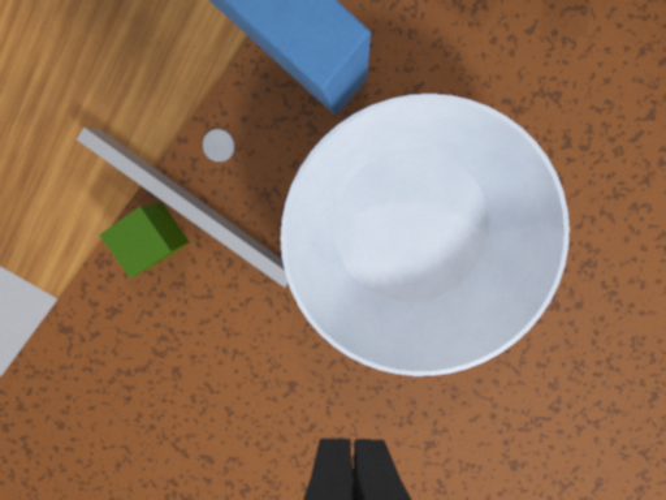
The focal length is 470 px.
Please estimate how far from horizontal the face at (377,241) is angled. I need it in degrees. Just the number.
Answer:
0
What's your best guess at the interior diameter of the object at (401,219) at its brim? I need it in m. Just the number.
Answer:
0.13
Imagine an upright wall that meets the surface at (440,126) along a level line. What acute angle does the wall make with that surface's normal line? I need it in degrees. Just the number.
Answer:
65
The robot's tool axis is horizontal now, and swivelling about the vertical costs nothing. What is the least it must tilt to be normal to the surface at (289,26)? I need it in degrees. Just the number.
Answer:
90
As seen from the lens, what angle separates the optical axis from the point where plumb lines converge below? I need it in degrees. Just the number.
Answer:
11
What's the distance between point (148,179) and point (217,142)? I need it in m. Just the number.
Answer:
0.04
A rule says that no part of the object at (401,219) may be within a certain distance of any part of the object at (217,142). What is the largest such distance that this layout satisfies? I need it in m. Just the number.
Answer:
0.06
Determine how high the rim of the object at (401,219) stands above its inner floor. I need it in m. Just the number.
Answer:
0.05
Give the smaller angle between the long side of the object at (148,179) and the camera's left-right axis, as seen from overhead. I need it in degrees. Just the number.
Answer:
36
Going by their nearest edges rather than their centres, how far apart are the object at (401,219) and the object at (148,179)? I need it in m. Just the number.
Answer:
0.02
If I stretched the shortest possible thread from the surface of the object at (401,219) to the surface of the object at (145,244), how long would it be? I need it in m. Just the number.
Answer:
0.07
